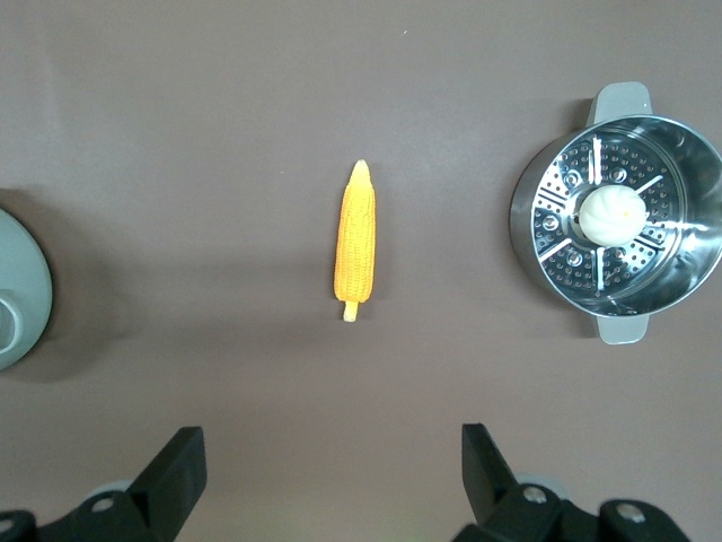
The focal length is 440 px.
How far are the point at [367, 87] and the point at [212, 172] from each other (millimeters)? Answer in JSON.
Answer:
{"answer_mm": 228}
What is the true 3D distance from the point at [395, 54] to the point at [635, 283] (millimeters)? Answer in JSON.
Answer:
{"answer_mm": 424}
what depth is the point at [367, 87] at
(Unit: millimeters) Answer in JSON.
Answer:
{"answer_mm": 551}
